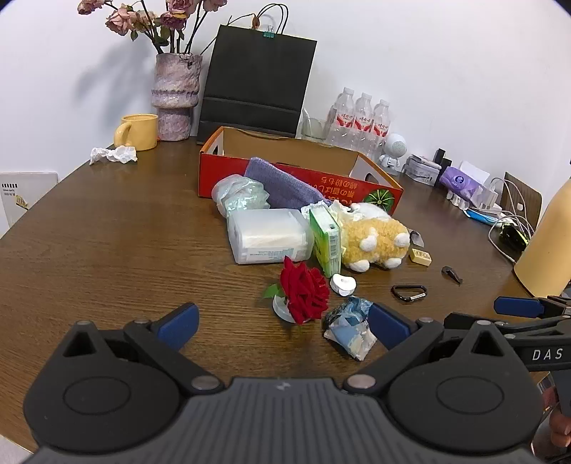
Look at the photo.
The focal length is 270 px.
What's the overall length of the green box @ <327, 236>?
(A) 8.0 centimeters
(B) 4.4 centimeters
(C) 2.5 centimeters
A
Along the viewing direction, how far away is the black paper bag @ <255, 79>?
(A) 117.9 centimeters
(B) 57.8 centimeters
B
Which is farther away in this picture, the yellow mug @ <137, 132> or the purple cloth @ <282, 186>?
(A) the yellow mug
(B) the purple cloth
A
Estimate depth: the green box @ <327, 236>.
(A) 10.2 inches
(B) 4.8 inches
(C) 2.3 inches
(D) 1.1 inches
A
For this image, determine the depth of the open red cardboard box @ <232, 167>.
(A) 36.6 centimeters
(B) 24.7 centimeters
A
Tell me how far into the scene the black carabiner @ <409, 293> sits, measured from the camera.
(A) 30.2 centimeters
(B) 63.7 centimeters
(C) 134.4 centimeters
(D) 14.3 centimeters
A
